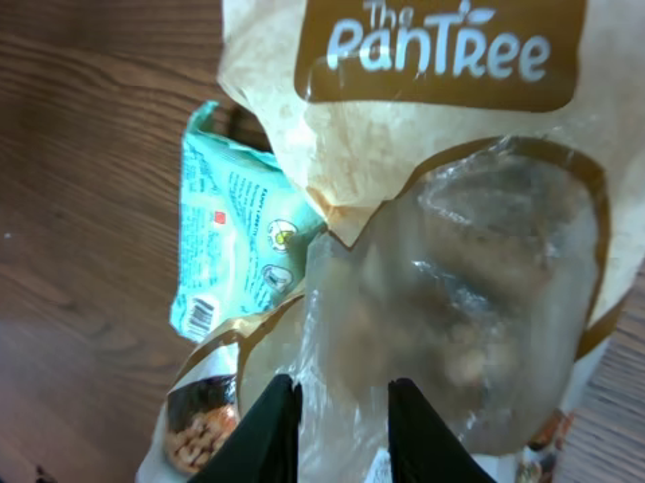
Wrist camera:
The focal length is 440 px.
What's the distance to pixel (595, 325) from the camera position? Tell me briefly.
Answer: Roughly 13.2 centimetres from the viewpoint.
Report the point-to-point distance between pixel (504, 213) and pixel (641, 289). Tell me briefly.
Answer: Somewhere around 5.3 centimetres.
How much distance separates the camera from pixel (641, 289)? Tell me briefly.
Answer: Approximately 12.7 centimetres.
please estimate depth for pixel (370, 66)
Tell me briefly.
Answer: Around 11.2 centimetres.
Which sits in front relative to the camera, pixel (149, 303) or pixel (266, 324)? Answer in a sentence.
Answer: The closer one is pixel (266, 324).
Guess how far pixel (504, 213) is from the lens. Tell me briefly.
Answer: Estimated at 11.9 centimetres.
